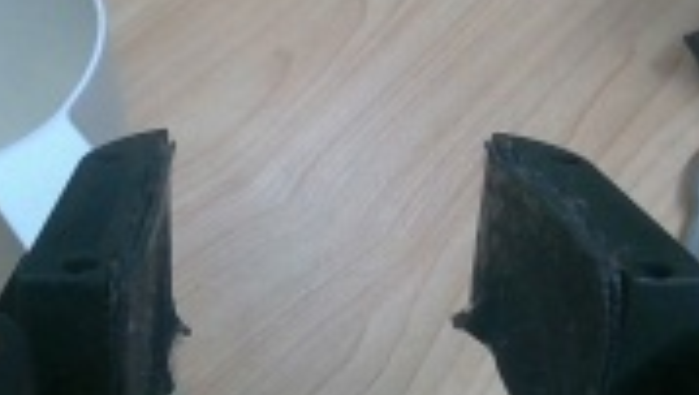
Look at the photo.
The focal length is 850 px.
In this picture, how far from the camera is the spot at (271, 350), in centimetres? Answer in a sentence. The spot at (271, 350) lies at roughly 25 centimeters from the camera.
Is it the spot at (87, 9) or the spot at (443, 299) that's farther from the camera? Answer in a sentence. Depth comparison of the spot at (87, 9) and the spot at (443, 299): the farther is the spot at (443, 299).
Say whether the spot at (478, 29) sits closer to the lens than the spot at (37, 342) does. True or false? False
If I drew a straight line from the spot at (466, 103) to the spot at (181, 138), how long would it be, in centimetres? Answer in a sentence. The actual distance between the spot at (466, 103) and the spot at (181, 138) is close to 10 centimeters.
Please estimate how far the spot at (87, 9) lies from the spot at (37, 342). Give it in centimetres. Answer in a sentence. The vector from the spot at (87, 9) to the spot at (37, 342) has a length of 14 centimeters.
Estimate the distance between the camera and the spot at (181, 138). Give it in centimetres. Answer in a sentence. Judging by eye, the spot at (181, 138) is 29 centimeters from the camera.
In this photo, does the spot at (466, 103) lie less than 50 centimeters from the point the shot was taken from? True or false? True
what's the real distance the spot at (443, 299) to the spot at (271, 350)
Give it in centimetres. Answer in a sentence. The distance of the spot at (443, 299) from the spot at (271, 350) is about 6 centimeters.
